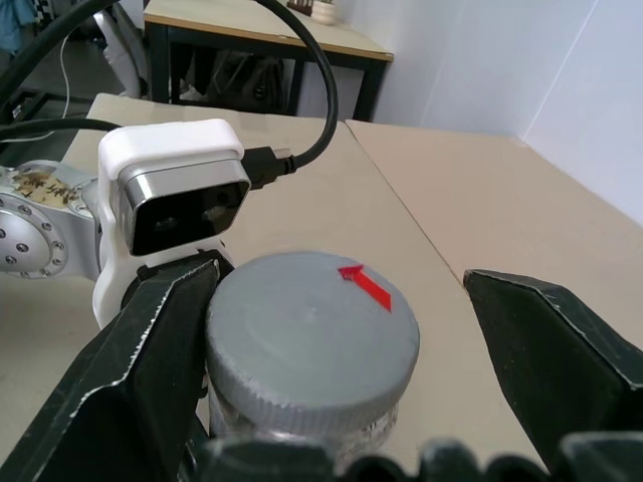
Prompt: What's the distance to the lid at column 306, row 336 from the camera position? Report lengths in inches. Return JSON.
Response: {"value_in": 3.1}

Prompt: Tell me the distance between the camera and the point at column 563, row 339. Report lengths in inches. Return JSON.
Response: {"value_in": 2.6}

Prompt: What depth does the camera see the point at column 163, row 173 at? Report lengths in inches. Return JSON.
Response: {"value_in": 4.8}

